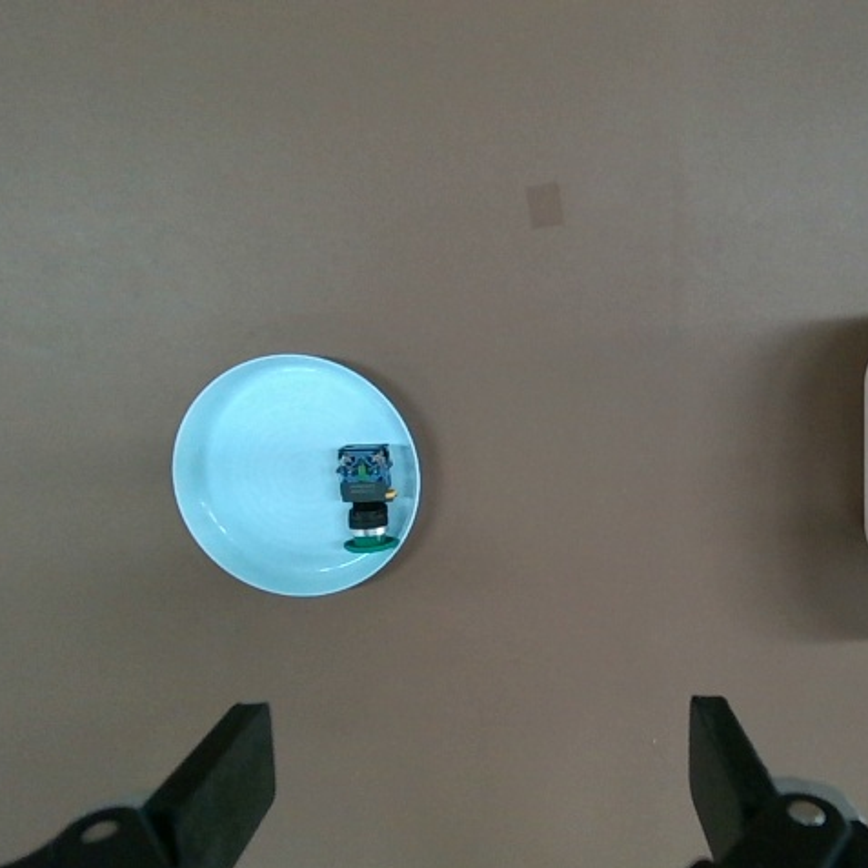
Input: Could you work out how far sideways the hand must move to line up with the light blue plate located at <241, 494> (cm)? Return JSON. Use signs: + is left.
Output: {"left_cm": 21.1}
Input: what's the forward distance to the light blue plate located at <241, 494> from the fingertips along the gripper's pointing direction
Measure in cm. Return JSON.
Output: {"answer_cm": 37.3}
